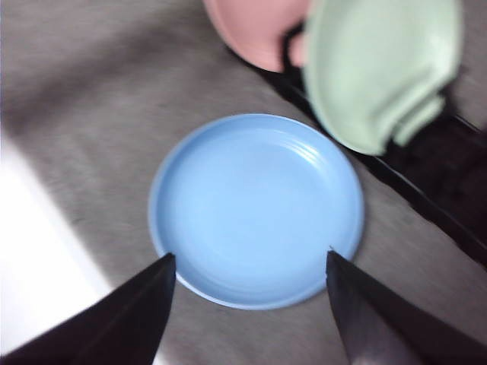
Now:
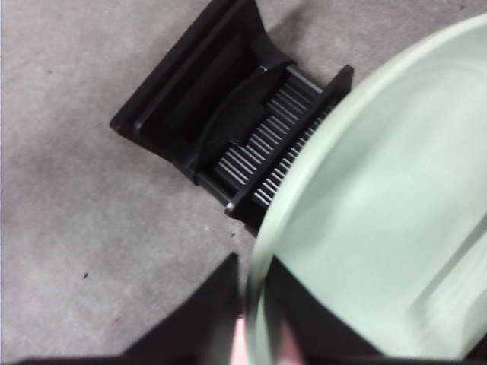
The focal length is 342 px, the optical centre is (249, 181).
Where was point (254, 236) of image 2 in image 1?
[279, 93]
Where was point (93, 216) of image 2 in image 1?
[175, 75]
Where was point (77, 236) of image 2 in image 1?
[162, 84]
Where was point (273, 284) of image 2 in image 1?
on the gripper
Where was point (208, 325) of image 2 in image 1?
on the gripper
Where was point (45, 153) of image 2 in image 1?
[148, 41]
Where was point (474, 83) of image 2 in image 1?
out of view
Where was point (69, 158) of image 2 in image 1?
[164, 45]
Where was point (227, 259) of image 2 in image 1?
on the gripper
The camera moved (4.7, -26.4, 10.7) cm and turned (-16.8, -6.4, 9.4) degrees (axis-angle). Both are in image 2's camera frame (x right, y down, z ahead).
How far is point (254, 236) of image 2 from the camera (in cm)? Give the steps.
In image 1: (279, 93)
Lens distortion: small
With the camera's turn undone = (279, 93) rotated by (16.8, 6.4, -9.4) degrees = (299, -36)
Disparity in y = -36 − 236 = -272 px
Pixels from centre = -36 − 181 = -217 px
Depth = (focal length × move down − pixels from centre × move ahead) ÷ disparity = (342 × (-26.4) − (-217) × 10.7) ÷ (-272) = (-9028.8 − (-2321.9)) ÷ (-272) = -6706.9 ÷ (-272) = 24.7 cm
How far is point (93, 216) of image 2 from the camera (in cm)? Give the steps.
In image 1: (175, 75)
Lens distortion: small
With the camera's turn undone = (175, 75) rotated by (16.8, 6.4, -9.4) degrees = (180, -32)
Disparity in y = -32 − 216 = -248 px
Pixels from centre = -32 − 181 = -213 px
Depth = (focal length × move down − pixels from centre × move ahead) ÷ disparity = (342 × (-26.4) − (-213) × 10.7) ÷ (-248) = (-9028.8 − (-2279.1)) ÷ (-248) = -6749.7 ÷ (-248) = 27.2 cm
